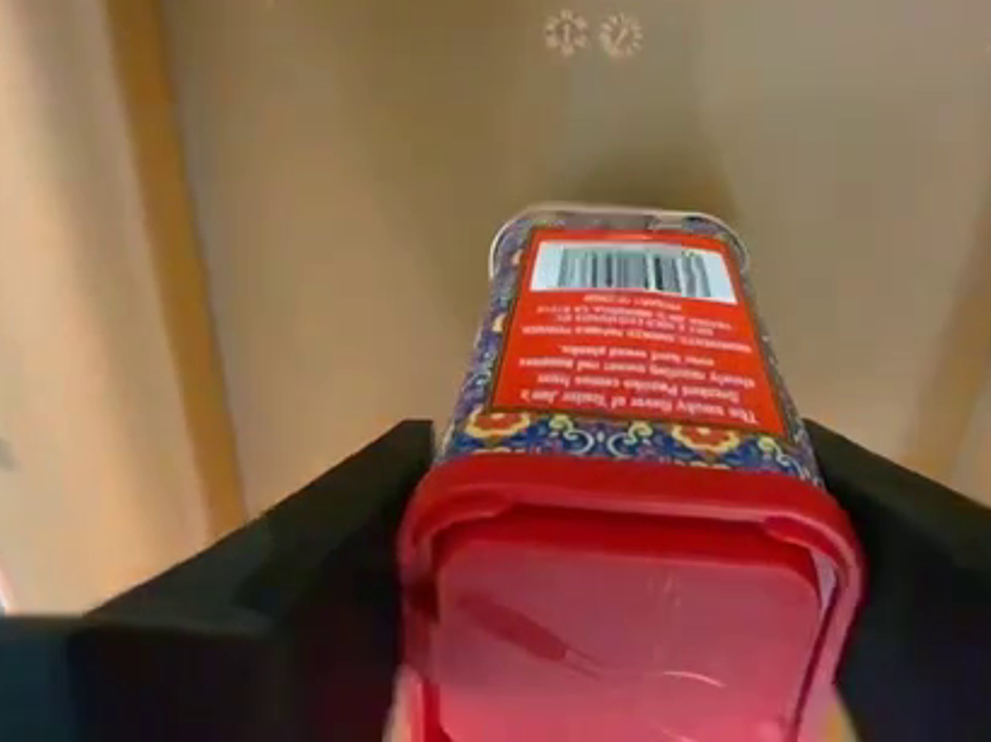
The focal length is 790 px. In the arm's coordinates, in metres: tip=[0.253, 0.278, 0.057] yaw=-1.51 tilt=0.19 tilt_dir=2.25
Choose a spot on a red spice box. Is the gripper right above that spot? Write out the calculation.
Red spice box: pixel (632, 552)
Where the gripper would land: (606, 450)
Gap right in the picture ≈ 0.005 m
Gap up in the picture ≈ 0.011 m (measured parallel to the ground, though from here the point appears below the landing spot)
Picture right, in the arm's axes = (cos(yaw), sin(yaw)) = (cos(-1.51), sin(-1.51)) = (0.061, -0.998)
Picture up, in the arm's axes = (-sin(yaw), cos(yaw)) = (0.998, 0.061)
Move = gap right × picture right + gap up × picture up = 0.005 × (0.061, -0.998) + 0.011 × (0.998, 0.061) = (0.011, -0.004) m
New position = tip + move = (0.253, 0.278) + (0.011, -0.004) = (0.264, 0.274) m
Length of the move = √(0.011² + (-0.004)²) = 0.012 m
Lined up (within 0.02 m)? 0.012 < 0.02, so yes
